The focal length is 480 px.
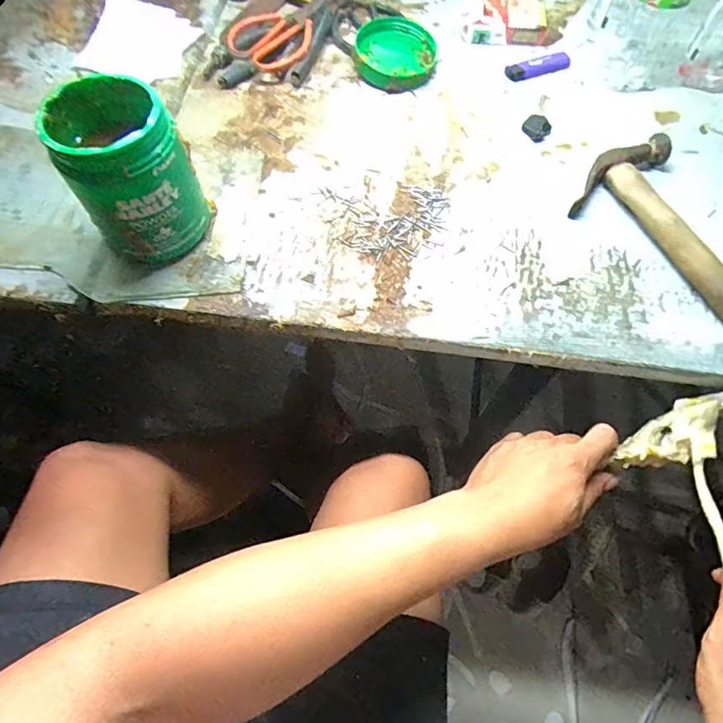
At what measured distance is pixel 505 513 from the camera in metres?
0.35

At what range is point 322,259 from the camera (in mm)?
456

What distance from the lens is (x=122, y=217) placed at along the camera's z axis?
1.269 ft

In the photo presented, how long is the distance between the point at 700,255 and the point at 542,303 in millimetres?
140

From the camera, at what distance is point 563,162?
0.51m

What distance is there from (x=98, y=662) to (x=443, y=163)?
499mm

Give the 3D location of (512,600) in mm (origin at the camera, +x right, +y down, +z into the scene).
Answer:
(272, 430, 876)

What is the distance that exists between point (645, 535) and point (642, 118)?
788 mm

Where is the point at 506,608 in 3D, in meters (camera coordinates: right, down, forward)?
(0.260, 0.443, 0.872)

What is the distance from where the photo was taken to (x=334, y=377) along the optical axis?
106.1 centimetres

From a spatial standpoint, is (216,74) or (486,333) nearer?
(486,333)

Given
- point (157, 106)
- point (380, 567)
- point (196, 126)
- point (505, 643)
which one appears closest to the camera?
point (380, 567)

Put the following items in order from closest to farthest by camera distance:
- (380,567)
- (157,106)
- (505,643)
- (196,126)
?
(380,567), (157,106), (196,126), (505,643)

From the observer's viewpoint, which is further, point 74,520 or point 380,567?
point 74,520

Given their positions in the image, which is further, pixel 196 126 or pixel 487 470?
pixel 196 126

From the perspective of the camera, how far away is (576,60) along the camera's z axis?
57.2 cm

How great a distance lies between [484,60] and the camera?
568mm

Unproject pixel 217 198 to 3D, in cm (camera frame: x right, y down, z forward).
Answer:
(-14.5, -16.3, 47.8)

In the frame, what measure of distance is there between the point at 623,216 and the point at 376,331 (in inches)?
10.61

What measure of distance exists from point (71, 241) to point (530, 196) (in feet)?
1.54

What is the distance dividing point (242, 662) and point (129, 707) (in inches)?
2.17

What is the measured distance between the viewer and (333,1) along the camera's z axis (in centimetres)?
58.8

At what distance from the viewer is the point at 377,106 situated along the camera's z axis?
0.54 metres
